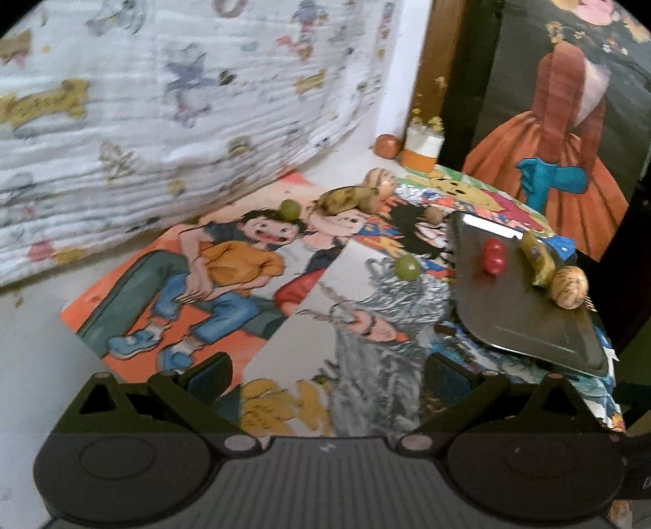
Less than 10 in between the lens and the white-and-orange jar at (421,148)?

No.

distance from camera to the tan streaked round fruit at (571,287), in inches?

10.8 in.

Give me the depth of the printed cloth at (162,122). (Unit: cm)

18.8 cm.

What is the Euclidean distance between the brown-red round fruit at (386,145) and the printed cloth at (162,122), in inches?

22.4 in.

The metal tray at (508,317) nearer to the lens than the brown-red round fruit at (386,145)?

Yes.

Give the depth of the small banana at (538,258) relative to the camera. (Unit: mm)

349 mm.

